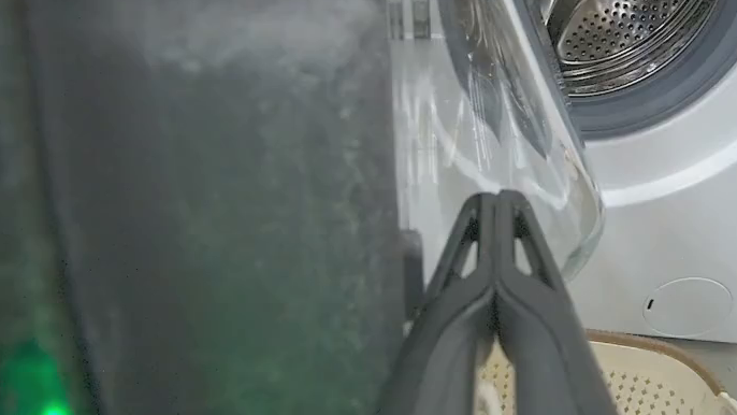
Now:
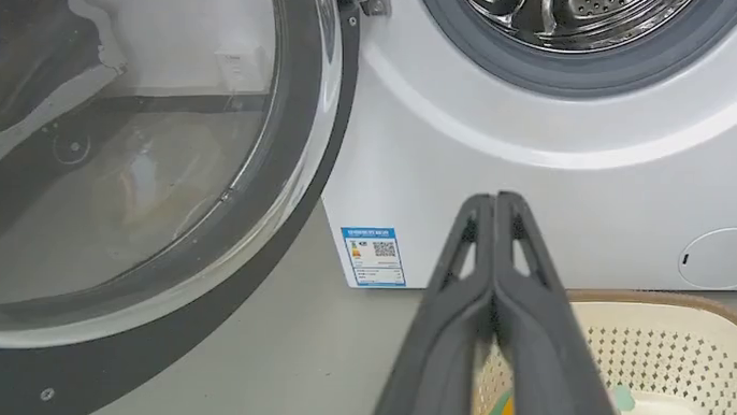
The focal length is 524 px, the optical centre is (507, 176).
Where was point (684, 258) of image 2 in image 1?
[649, 303]
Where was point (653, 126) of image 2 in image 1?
[630, 172]
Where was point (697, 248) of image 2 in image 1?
[662, 295]
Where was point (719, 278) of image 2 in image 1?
[680, 326]
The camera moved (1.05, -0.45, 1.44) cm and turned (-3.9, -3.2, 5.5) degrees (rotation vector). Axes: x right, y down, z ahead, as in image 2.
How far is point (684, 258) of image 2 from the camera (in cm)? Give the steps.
Match in image 1: (649, 303)
Lens distortion: small
Corrected for the turn = (649, 303) rotated by (3.9, 3.2, -5.5) degrees = (689, 252)
Shift in y = 252 - 258 = -6 px, too small to triangulate
Depth: about 66.5 cm
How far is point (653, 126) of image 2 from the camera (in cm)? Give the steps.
Match in image 1: (630, 172)
Lens distortion: small
Corrected for the turn = (630, 172) rotated by (3.9, 3.2, -5.5) degrees = (659, 123)
Shift in x = 659 - 653 = 6 px, too small to triangulate
Depth: about 56.8 cm
